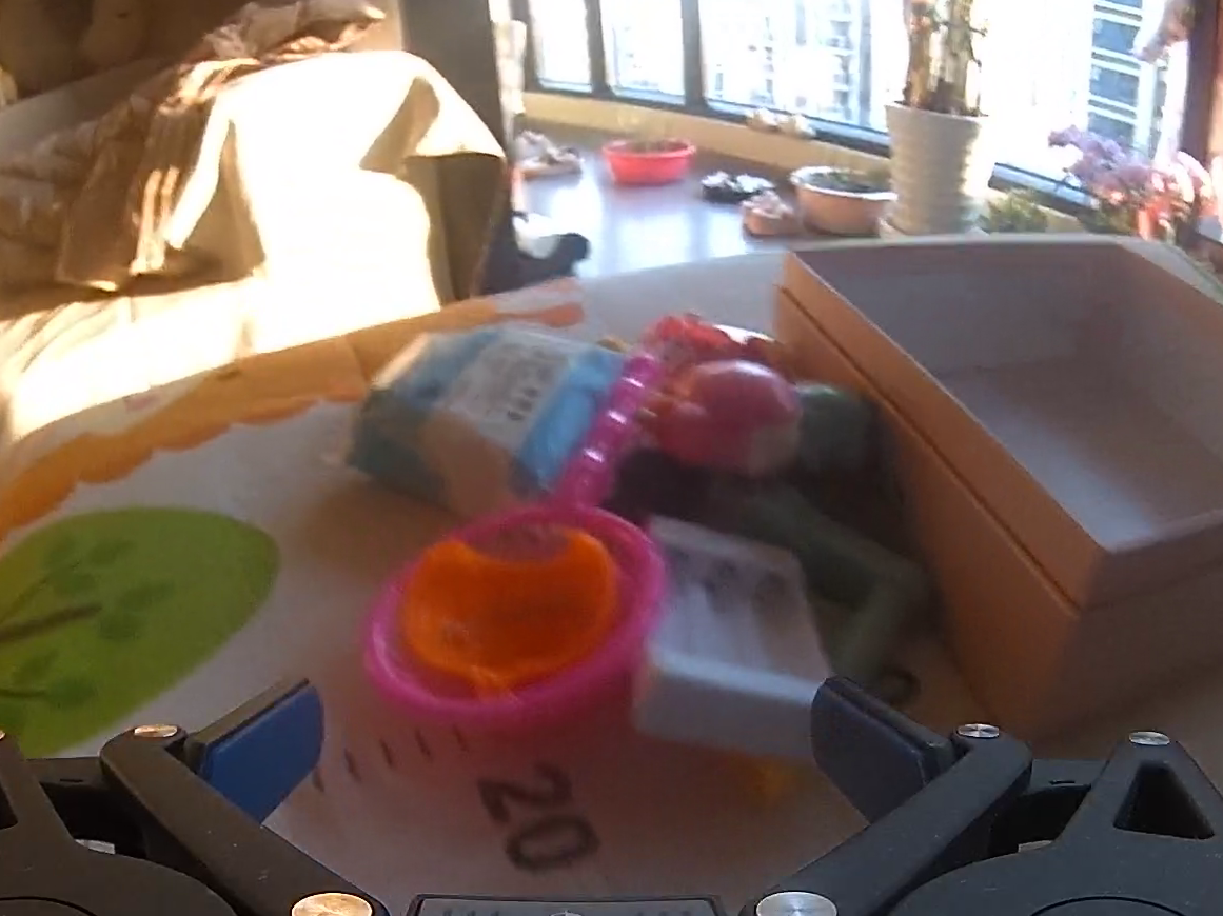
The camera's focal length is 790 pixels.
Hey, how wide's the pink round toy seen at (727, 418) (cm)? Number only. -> 4.1
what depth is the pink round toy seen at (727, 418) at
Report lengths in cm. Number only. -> 22.6
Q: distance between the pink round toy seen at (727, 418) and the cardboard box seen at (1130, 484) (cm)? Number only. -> 18.4
